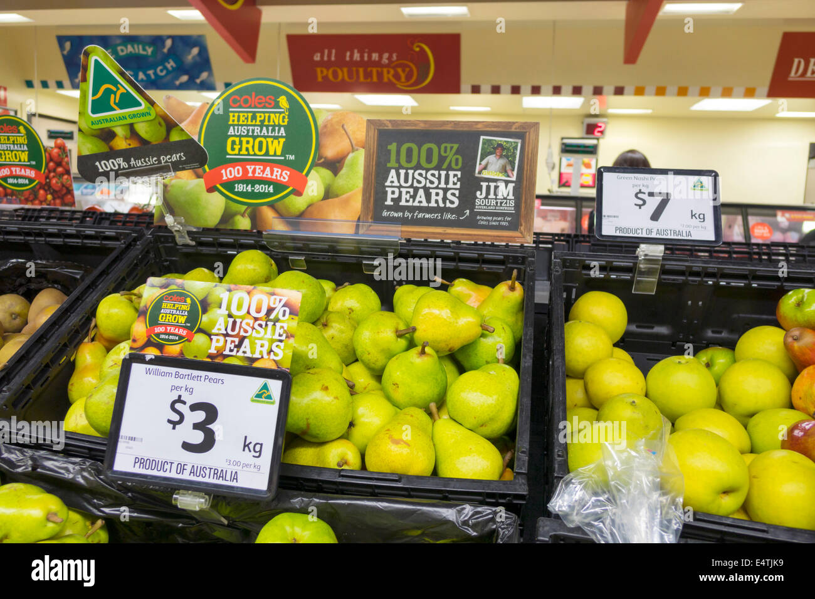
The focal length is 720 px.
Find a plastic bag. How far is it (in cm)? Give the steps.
Location: (625, 493)
Edges: (552, 511), (682, 480)
Size in the image = sqrt((682 - 552)^2 + (511 - 480)^2) = 134 px
Physical size: about 10.3 cm
Distance = focal length * physical size / size in the image = 720 * 10.3 / 134 = 55.3 cm
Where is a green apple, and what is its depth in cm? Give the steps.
Location: (709, 471)
Edges: (685, 430), (733, 512)
Size in the image = sqrt((733 - 685)^2 + (512 - 430)^2) = 95 px
Physical size: about 7.5 cm
Distance = focal length * physical size / size in the image = 720 * 7.5 / 95 = 56.8 cm
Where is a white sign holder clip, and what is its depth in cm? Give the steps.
Location: (648, 268)
Edges: (643, 293), (652, 244)
Size in the image = sqrt((652 - 643)^2 + (293 - 244)^2) = 50 px
Physical size: about 5.7 cm
Distance = focal length * physical size / size in the image = 720 * 5.7 / 50 = 82.1 cm
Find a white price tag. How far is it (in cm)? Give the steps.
Location: (199, 425)
Edges: (114, 417), (284, 432)
Size in the image = sqrt((284 - 114)^2 + (432 - 417)^2) = 171 px
Physical size: about 13.8 cm
Distance = focal length * physical size / size in the image = 720 * 13.8 / 171 = 58.1 cm
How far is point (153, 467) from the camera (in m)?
0.58
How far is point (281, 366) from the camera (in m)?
0.59
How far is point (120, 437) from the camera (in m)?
0.59
